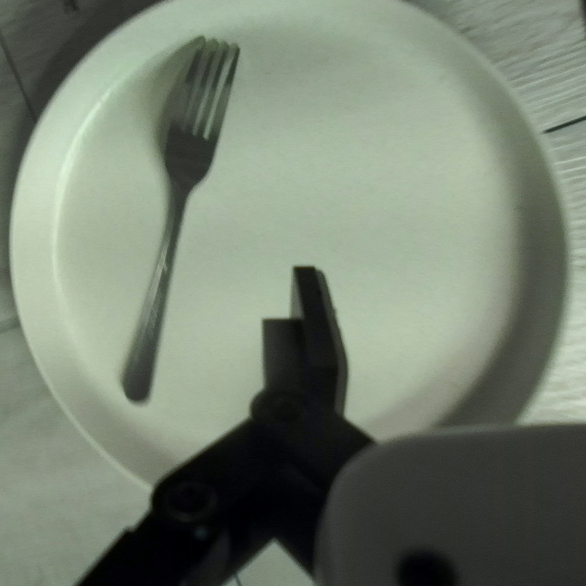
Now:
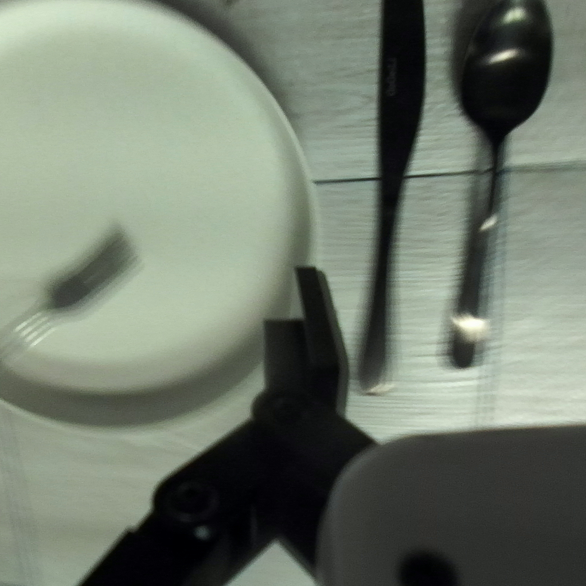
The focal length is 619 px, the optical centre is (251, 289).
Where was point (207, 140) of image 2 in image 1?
[382, 128]
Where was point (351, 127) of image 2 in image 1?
[557, 57]
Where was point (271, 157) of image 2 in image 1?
[466, 124]
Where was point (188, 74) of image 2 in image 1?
[343, 58]
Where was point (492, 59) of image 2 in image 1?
out of view
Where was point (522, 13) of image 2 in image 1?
out of view
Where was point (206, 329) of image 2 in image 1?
[429, 360]
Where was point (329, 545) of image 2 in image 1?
on the gripper
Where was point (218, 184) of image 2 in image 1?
[406, 177]
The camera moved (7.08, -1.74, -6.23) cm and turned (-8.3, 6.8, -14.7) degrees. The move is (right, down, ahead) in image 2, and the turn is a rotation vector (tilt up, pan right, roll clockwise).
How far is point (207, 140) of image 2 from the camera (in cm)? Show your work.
Same point in image 1: (382, 128)
Lens distortion: small
With the camera's turn undone = (382, 128) rotated by (8.3, -6.8, 14.7) degrees = (360, 64)
Disparity in x = 360 - 207 = 153 px
Pixels from centre = 360 - 251 = 109 px
Depth = (focal length × move right - pixels from centre × move ahead) / disparity = (619 × 7.08 - 109 × (-6.23)) / 153 = (4382.52 - (-679.07)) / 153 = 5061.59 / 153 = 33.1 cm
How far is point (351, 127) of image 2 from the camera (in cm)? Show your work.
Same point in image 1: (557, 57)
Lens distortion: small
With the camera's turn undone = (557, 57) rotated by (8.3, -6.8, 14.7) degrees = (544, 44)
Disparity in x = 544 - 351 = 193 px
Pixels from centre = 544 - 251 = 293 px
Depth = (focal length × move right - pixels from centre × move ahead) / disparity = (619 × 7.08 - 293 × (-6.23)) / 193 = (4382.52 - (-1825.39)) / 193 = 6207.91 / 193 = 32.2 cm
